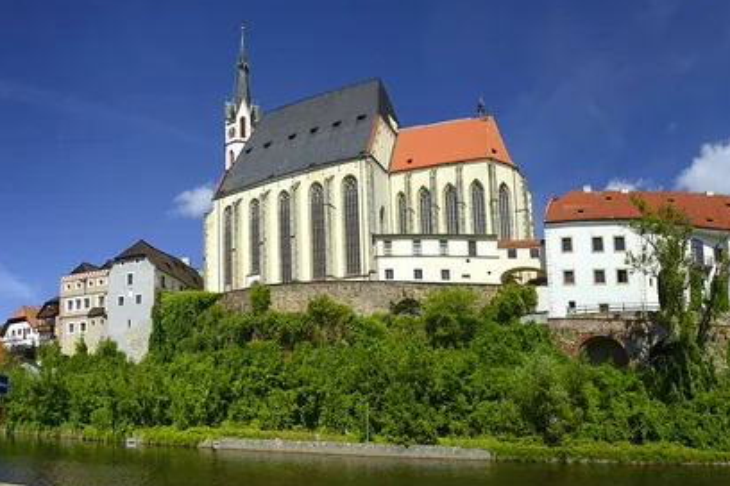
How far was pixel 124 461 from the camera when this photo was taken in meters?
40.8

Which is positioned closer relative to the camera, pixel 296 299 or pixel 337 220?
pixel 296 299

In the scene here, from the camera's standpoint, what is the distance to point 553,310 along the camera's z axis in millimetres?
56615

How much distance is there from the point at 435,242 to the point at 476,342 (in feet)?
41.7

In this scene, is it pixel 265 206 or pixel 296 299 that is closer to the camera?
pixel 296 299

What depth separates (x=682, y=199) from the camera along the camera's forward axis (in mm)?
60873

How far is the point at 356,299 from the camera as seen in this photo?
196ft

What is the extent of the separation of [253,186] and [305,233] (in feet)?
27.1

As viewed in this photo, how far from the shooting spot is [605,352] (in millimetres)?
53528

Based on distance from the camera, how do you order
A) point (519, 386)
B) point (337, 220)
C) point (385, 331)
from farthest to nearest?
1. point (337, 220)
2. point (385, 331)
3. point (519, 386)

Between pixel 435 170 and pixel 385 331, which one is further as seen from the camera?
pixel 435 170

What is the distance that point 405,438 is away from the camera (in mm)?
44797

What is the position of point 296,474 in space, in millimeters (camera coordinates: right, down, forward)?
(-2814, 9393, 35345)

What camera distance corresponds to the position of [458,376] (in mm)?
47736

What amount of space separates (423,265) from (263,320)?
1330cm

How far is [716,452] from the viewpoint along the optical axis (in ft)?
140

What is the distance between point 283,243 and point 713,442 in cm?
4097

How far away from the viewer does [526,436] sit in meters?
43.9

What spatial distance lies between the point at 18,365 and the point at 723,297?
5703 centimetres

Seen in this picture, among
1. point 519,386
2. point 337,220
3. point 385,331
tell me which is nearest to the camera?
point 519,386

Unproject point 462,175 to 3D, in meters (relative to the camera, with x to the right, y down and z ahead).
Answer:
(8.15, -5.65, 72.93)

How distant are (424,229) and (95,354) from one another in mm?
29934

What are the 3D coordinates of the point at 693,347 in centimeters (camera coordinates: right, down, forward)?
(1716, 545, 4683)
